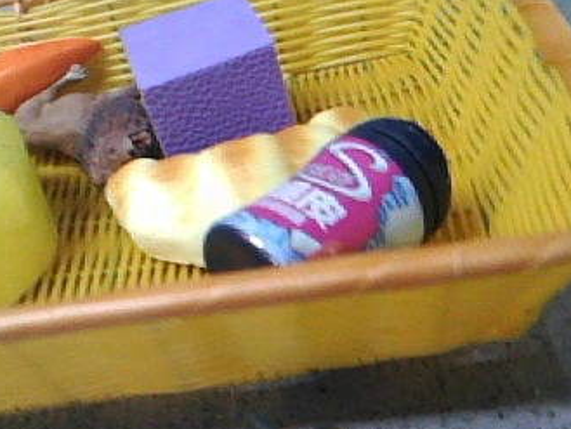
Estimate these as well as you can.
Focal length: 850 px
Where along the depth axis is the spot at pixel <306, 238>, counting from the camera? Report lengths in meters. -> 0.260 m
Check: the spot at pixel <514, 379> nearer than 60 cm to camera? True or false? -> True
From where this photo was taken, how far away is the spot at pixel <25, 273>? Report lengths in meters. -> 0.345 m
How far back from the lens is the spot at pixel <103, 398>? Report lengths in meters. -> 0.279 m
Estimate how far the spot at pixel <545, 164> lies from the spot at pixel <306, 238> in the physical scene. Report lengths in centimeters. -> 8.1 cm
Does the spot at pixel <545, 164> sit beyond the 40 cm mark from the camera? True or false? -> False
